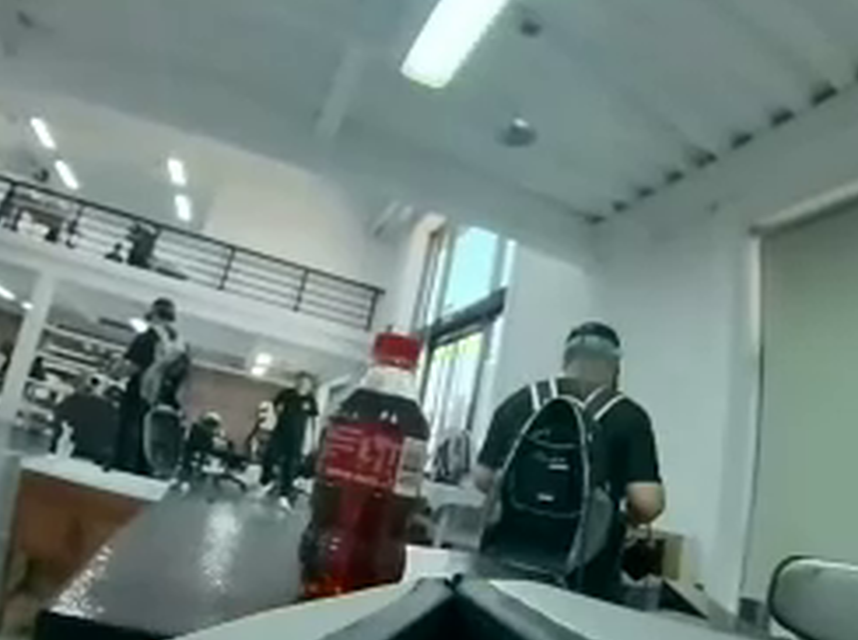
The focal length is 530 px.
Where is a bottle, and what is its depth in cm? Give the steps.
Pixel: (365, 501)
Opposite edges: (321, 459), (421, 479)
Size in the image = sqrt((421 - 321)**2 + (479 - 459)**2) = 102 px
Actual size ~ 5.5 cm
Distance from the camera = focal length * actual size / size in the image = 530 * 5.5 / 102 = 28.6 cm
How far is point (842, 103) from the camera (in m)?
1.851
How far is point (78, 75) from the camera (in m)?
2.424
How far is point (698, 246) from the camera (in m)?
2.574
